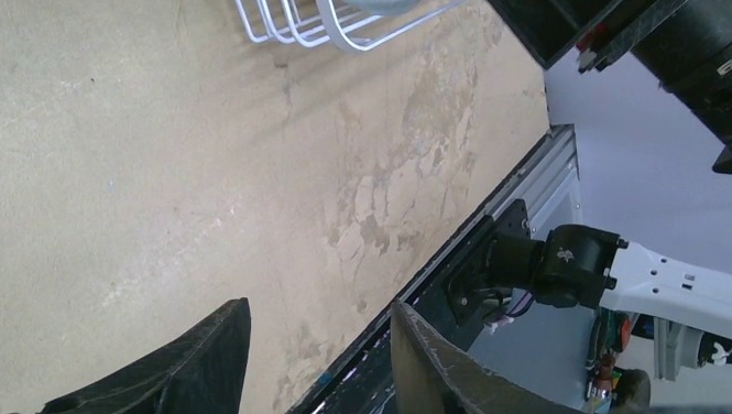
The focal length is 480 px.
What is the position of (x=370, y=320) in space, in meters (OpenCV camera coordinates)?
(0.004, 0.114, 0.469)

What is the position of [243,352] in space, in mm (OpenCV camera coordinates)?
(-35, 42, 133)

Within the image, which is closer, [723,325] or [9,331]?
[9,331]

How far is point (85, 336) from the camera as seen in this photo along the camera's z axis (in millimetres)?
275

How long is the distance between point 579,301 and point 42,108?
1.648 ft

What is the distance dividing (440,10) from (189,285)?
0.376m

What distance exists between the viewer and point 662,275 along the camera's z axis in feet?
1.559

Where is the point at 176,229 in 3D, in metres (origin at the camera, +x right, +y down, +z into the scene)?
(-0.128, 0.015, 0.314)

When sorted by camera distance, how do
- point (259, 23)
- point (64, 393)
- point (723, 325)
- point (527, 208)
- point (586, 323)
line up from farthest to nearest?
point (586, 323)
point (527, 208)
point (723, 325)
point (259, 23)
point (64, 393)

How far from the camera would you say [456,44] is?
53.5cm

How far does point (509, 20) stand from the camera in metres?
0.263

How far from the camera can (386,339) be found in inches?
18.93

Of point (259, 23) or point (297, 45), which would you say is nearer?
point (259, 23)

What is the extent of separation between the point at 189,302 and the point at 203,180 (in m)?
0.086

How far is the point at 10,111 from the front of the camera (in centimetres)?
24.1

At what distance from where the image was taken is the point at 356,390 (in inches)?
17.83

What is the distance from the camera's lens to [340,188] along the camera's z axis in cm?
42.3

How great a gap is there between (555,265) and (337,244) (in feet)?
0.811

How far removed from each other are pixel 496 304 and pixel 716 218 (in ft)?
1.199

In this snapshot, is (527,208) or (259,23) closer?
(259,23)

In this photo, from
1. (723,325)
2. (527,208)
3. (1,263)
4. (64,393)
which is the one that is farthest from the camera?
(527,208)

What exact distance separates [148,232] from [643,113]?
0.687m

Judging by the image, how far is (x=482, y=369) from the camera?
9.1cm
